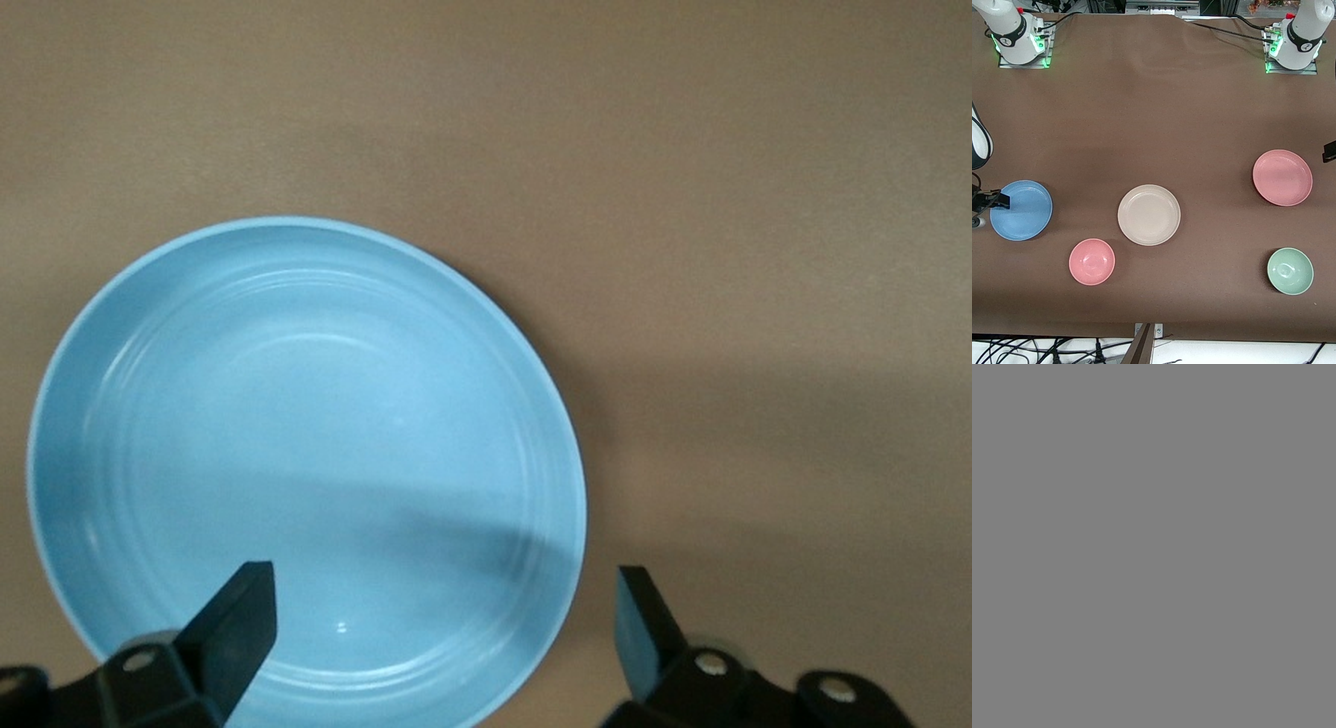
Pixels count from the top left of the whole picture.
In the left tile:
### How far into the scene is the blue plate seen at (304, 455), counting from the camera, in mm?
Approx. 220 millimetres.

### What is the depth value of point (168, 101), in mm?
Approx. 213 millimetres.

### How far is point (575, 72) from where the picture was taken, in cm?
Approx. 19.9 centimetres.

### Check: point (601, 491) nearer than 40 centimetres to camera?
Yes.

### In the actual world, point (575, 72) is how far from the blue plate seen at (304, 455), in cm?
Approx. 16.8 centimetres.

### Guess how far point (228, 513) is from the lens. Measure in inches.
Approx. 8.9 inches.

